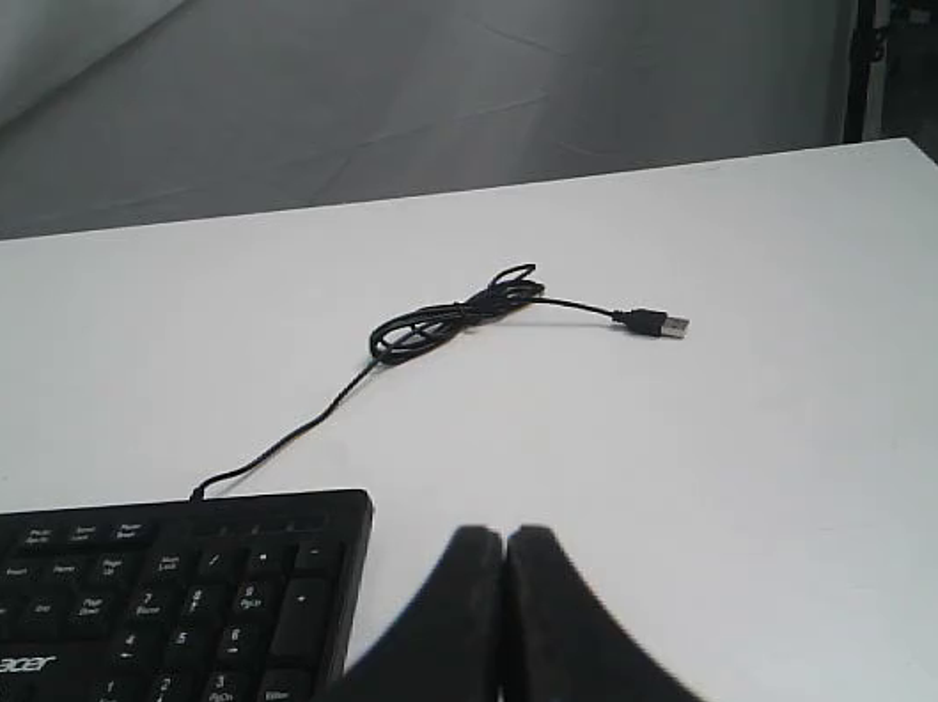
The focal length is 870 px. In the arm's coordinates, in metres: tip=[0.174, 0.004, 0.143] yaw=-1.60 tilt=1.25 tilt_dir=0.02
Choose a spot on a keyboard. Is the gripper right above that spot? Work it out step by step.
Keyboard: pixel (119, 630)
Going straight down, the gripper lands: below the image
Gap right in the image: about -0.153 m
Gap up in the image: about 0.120 m
Image right, in the arm's axes = (cos(yaw), sin(yaw)) = (cos(-1.60), sin(-1.60)) = (-0.029, -1.000)
Image up, in the arm's axes = (-sin(yaw), cos(yaw)) = (1.000, -0.029)
Move = gap right * image right + gap up * image up = -0.153 * (-0.029, -1.000) + 0.120 * (1.000, -0.029) = (0.124, 0.150) m
Target = tip + move = (0.174, 0.004) + (0.124, 0.150) = (0.298, 0.154) m
Length of the move = sqrt(0.124^2 + 0.150^2) = 0.195 m
Lined up (within 0.02 m)? 0.195 >= 0.02, so no
